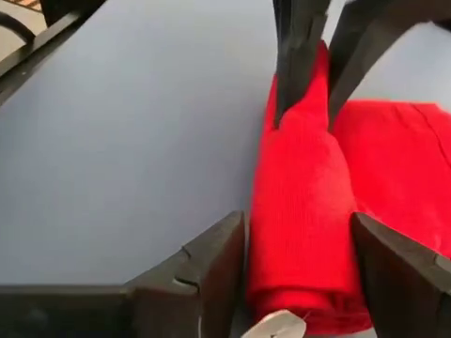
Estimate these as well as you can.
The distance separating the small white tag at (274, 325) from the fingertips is 0.038 m.
